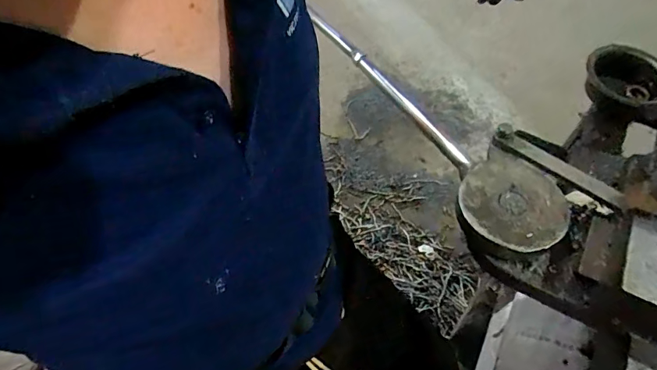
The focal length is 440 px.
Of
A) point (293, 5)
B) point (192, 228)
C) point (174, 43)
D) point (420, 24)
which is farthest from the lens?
point (420, 24)

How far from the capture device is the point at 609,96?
0.72 meters

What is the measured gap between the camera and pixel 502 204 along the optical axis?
420mm

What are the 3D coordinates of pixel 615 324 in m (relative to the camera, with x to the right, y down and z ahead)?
(0.241, 0.117, 0.369)

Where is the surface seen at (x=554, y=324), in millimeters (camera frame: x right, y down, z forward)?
(263, 162, 512)

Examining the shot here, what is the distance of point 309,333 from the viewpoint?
46.9 centimetres

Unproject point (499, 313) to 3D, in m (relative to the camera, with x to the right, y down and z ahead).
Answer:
(0.281, 0.211, 0.721)

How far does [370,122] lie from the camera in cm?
166.2

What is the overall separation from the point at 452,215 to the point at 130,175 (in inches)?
52.35

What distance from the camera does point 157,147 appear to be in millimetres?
203

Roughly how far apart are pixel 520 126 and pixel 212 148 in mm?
1615

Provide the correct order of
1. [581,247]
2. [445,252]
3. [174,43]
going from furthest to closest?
[445,252] > [581,247] > [174,43]

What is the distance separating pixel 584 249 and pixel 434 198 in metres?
1.07

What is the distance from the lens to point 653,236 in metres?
0.37

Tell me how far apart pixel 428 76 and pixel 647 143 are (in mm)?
1157

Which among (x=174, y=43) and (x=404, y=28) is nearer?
(x=174, y=43)

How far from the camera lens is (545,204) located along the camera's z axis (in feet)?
1.36

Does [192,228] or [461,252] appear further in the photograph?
[461,252]

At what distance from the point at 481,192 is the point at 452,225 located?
1019 millimetres

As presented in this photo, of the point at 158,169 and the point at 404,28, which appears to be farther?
the point at 404,28

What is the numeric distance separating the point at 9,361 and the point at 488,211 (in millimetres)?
1351

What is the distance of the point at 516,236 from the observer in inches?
15.64

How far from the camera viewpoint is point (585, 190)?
431 millimetres
